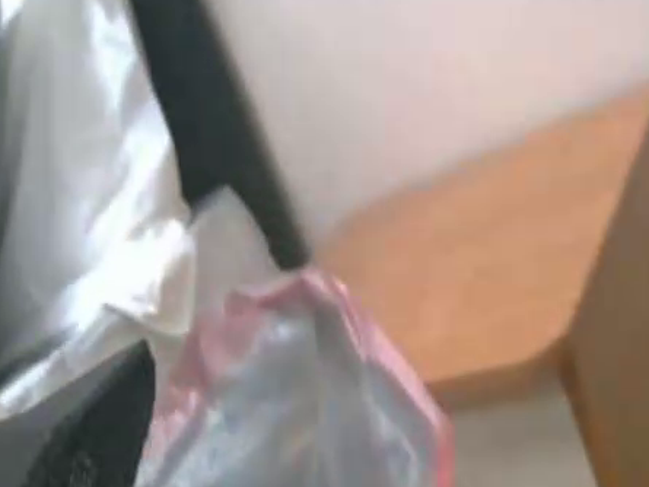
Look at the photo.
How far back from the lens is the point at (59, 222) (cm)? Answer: 79.8 cm.
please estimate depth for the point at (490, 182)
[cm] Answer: 67.1 cm.
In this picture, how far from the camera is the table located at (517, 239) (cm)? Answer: 53.2 cm.
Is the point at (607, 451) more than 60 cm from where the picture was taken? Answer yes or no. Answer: No.
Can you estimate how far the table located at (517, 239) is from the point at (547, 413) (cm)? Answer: 13.9 cm.
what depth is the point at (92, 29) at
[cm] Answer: 82.8 cm.
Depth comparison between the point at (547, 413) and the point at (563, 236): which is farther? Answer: The point at (563, 236).
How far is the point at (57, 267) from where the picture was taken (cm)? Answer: 79.2 cm.
